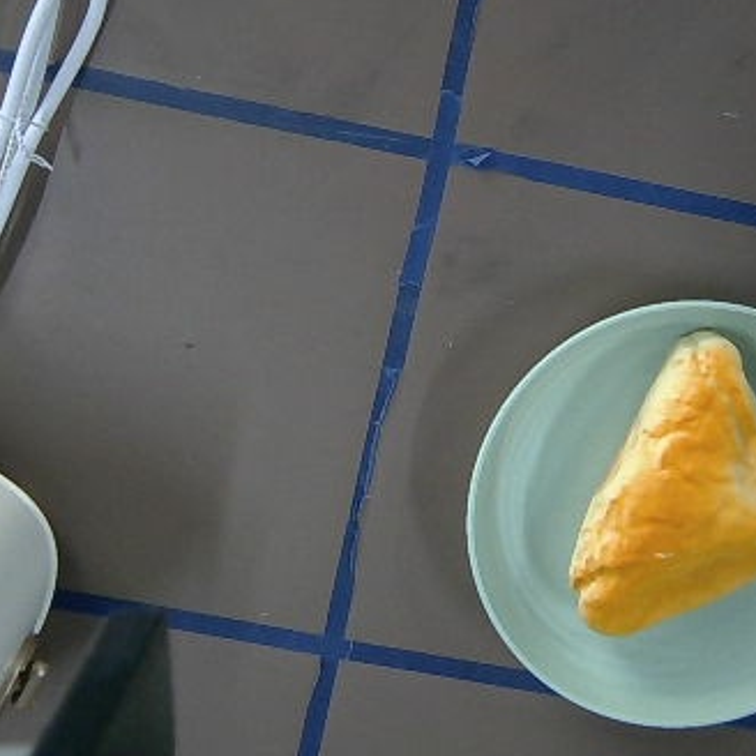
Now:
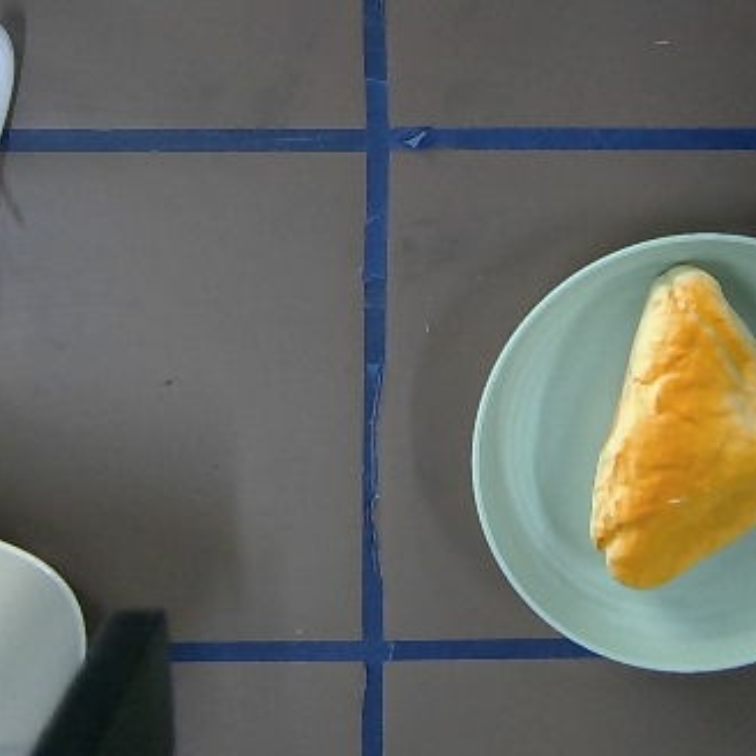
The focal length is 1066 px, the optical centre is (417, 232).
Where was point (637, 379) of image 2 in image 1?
[646, 431]
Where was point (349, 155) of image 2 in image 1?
[410, 160]
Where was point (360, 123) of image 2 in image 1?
[428, 132]
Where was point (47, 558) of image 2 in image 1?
[33, 495]
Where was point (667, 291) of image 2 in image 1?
[690, 353]
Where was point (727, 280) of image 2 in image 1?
[747, 352]
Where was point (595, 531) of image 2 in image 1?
[575, 570]
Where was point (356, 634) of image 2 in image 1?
[318, 628]
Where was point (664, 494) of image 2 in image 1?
[652, 547]
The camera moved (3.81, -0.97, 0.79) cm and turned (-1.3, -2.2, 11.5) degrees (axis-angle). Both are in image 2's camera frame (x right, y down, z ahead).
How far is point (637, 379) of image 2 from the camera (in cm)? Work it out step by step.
Match in image 1: (646, 431)
Lens distortion: small
Without the rotation = (646, 431) rotated by (1.3, 2.2, -11.5) degrees = (721, 354)
Parallax in x = 721 − 637 = 84 px
Pixels from centre = 721 − 417 = 304 px
Depth = (focal length × move right − pixels from centre × move ahead) / parallax = (1066 × 3.81 − 304 × 0.79) / 84 = (4061.46 − 240.16) / 84 = 3821.3 / 84 = 45.5 cm
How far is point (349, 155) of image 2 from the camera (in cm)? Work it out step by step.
Match in image 1: (410, 160)
Lens distortion: small
Without the rotation = (410, 160) rotated by (1.3, 2.2, -11.5) degrees = (434, 135)
Parallax in x = 434 − 349 = 85 px
Pixels from centre = 434 − 417 = 17 px
Depth = (focal length × move right − pixels from centre × move ahead) / parallax = (1066 × 3.81 − 17 × 0.79) / 85 = (4061.46 − 13.43) / 85 = 4048.03 / 85 = 47.6 cm
